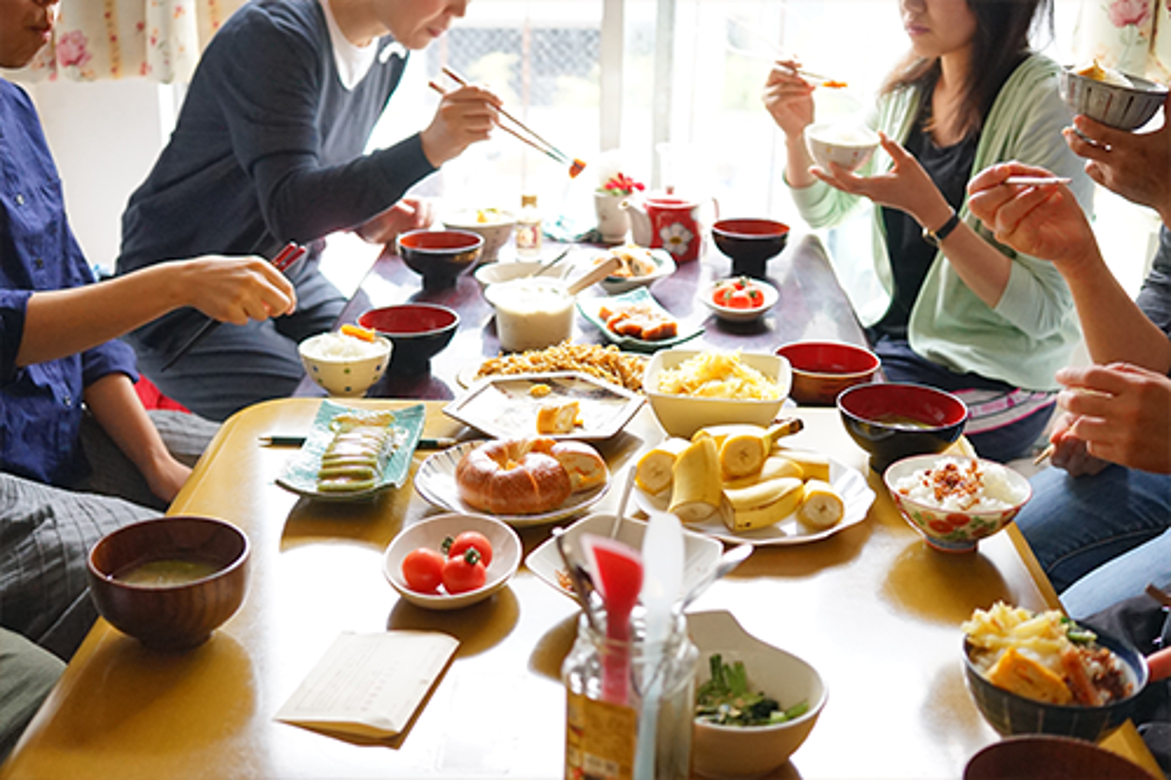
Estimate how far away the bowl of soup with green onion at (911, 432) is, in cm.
140.1
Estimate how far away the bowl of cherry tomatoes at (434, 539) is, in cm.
110.3
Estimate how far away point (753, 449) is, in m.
1.257
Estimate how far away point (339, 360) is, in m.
1.649
